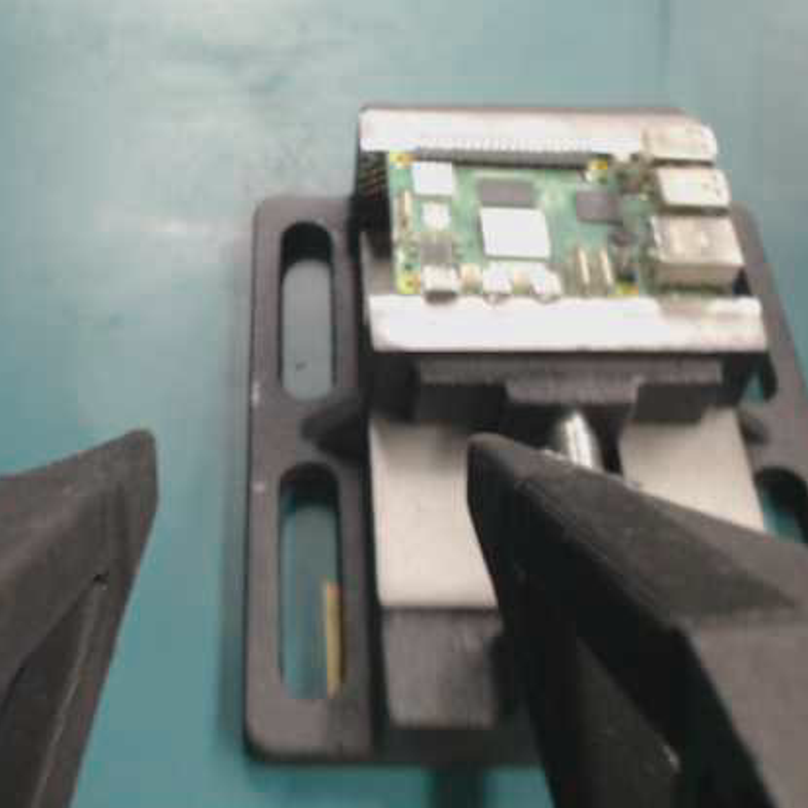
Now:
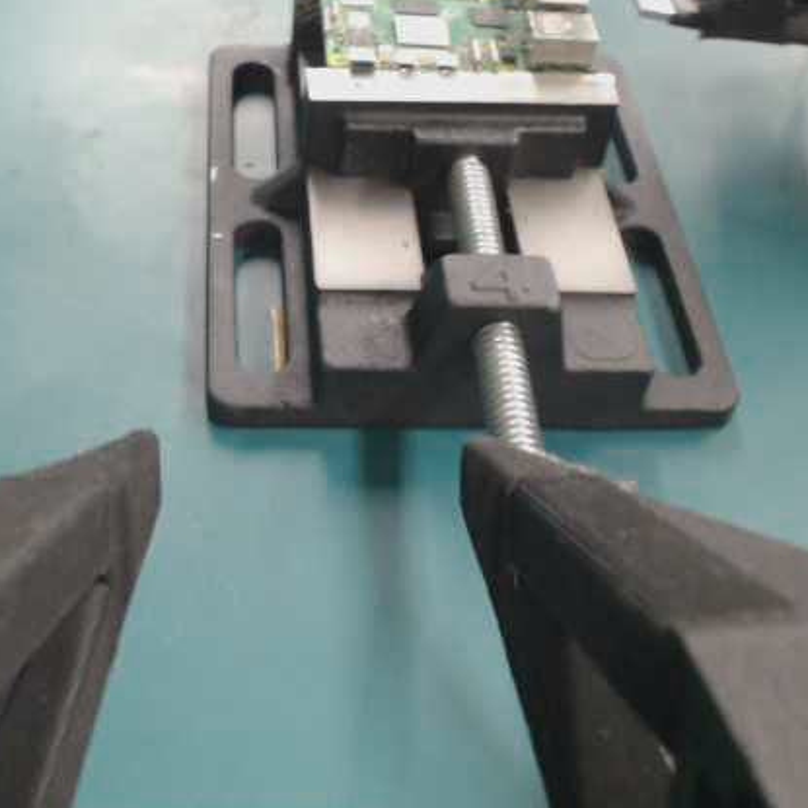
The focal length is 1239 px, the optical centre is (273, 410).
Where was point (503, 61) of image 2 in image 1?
[618, 280]
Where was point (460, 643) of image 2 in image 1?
out of view
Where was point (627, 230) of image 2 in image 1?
[763, 473]
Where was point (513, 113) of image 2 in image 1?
[629, 361]
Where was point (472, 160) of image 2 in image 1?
[576, 424]
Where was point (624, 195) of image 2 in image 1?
[761, 423]
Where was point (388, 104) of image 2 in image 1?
[473, 353]
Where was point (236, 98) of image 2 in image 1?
[285, 268]
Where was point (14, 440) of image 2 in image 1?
hidden
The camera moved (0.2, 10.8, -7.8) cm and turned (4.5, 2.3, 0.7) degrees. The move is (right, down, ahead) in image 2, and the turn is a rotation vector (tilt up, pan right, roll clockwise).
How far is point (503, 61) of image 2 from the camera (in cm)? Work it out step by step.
Same point in image 1: (618, 280)
Lens distortion: small
Without the rotation = (618, 280) rotated by (-4.5, -2.3, -0.7) degrees = (562, 375)
Disparity in y = 375 - 61 = 314 px
Pixels from centre = 375 - 410 = -35 px
Depth = (focal length · move down - pixels from centre · move ahead) / disparity = (1239 · 10.8 - (-35) · (-7.8)) / 314 = (13381.2 - 273) / 314 = 13108.2 / 314 = 41.7 cm
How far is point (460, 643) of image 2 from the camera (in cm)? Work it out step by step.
Same point in image 1: out of view, so can't triangulate
Depth by eye ≈ 33.5 cm
